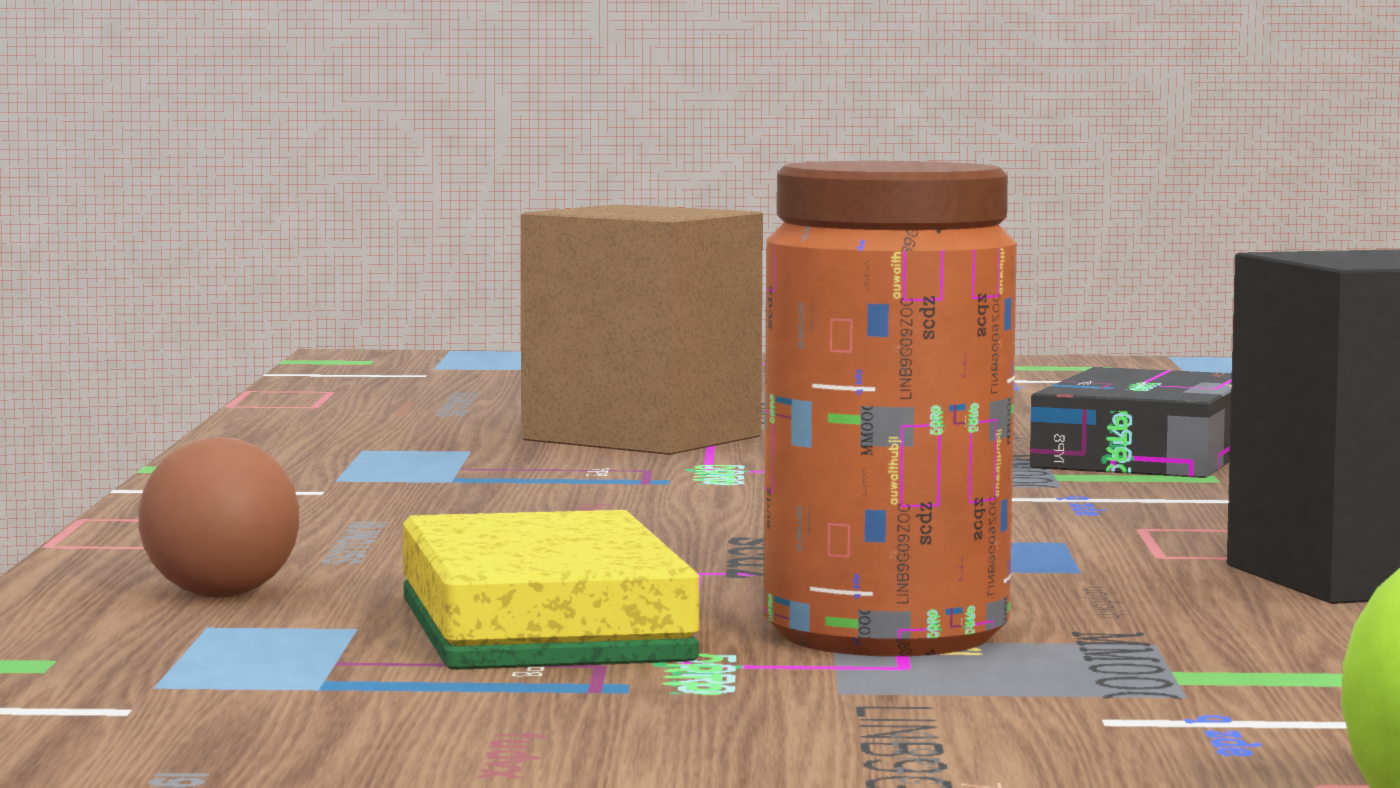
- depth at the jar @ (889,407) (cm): 84.3
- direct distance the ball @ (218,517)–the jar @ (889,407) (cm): 19.8
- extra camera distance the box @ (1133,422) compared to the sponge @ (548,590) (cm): 34.5
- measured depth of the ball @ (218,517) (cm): 91.1
